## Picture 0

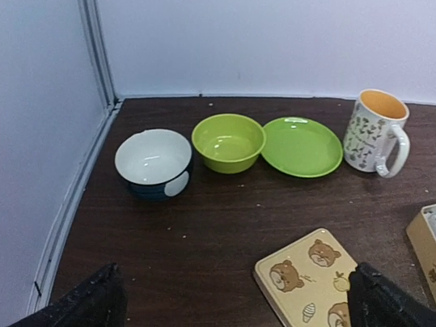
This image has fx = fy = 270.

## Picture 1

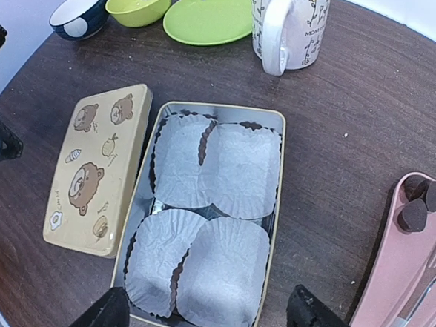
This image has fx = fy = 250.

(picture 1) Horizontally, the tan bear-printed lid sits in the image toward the left.
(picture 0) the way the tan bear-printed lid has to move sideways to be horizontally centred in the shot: left.
